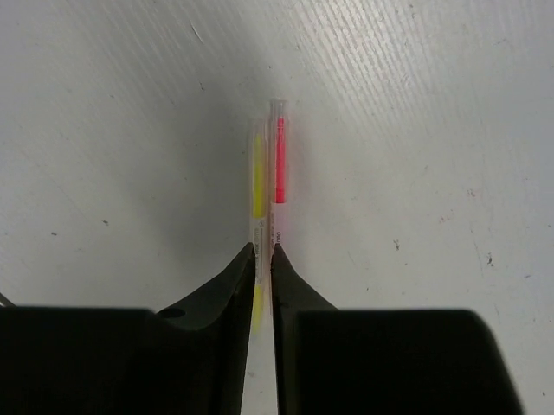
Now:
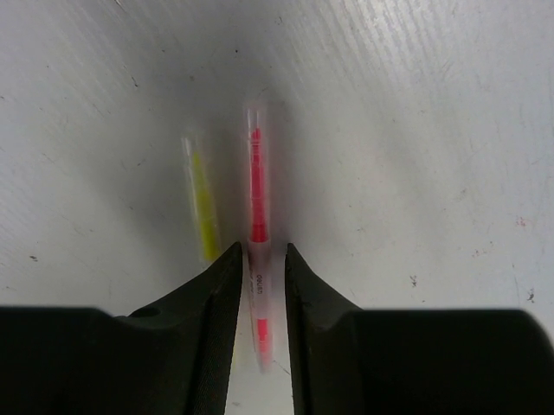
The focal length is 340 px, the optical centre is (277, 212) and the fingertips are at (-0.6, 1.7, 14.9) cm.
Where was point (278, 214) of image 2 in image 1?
[295, 186]
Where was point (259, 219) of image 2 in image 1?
[280, 184]
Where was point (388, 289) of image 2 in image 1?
[377, 252]
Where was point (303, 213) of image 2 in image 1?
[312, 185]
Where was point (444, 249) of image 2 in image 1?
[417, 216]
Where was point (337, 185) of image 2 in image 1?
[336, 162]
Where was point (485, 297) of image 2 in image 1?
[454, 261]
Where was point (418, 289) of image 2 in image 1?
[400, 252]
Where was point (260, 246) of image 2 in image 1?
[280, 206]
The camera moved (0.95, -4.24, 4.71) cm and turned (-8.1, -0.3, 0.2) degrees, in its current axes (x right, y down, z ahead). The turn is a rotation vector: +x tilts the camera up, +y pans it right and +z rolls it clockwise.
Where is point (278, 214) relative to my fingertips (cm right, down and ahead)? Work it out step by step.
Match in image 1: (295, 186)
Lens distortion: small
Corrected for the turn = (295, 186) rotated by (8.1, 0.3, -0.2) degrees = (297, 137)
Disparity in y = 137 - 214 = -77 px
Pixels from centre = 137 - 212 = -75 px
Depth = (focal length * move down - pixels from centre * move ahead) / disparity = (340 * (-4.24) - (-75) * 4.71) / (-77) = (-1441.6 - (-353.25)) / (-77) = -1088.35 / (-77) = 14.1 cm
Right of the camera = (x - centre x) * depth / focal length = (278 - 277) * 14.1 / 340 = 0.0 cm
Down from the camera = (y - centre y) * depth / focal length = (214 - 212) * 14.1 / 340 = 0.1 cm
Offset = (right, down, depth) - fingertips = (0.0, 0.1, 14.1) - (-0.6, 1.7, 14.9) = (0.6, -1.6, -0.8) cm
Would the fingertips close on that exact spot? maybe
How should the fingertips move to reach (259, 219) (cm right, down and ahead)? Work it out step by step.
Match in image 1: (280, 184)
Lens distortion: small
Corrected for the turn = (280, 184) rotated by (8.1, 0.3, -0.2) degrees = (282, 135)
Disparity in y = 135 - 219 = -84 px
Pixels from centre = 135 - 212 = -77 px
Depth = (focal length * move down - pixels from centre * move ahead) / disparity = (340 * (-4.24) - (-77) * 4.71) / (-84) = (-1441.6 - (-362.67)) / (-84) = -1078.93 / (-84) = 12.8 cm
Right of the camera = (x - centre x) * depth / focal length = (259 - 277) * 12.8 / 340 = -0.7 cm
Down from the camera = (y - centre y) * depth / focal length = (219 - 212) * 12.8 / 340 = 0.3 cm
Offset = (right, down, depth) - fingertips = (-0.7, 0.3, 12.8) - (-0.6, 1.7, 14.9) = (-0.1, -1.4, -2.1) cm
Would the fingertips close on that exact spot? no
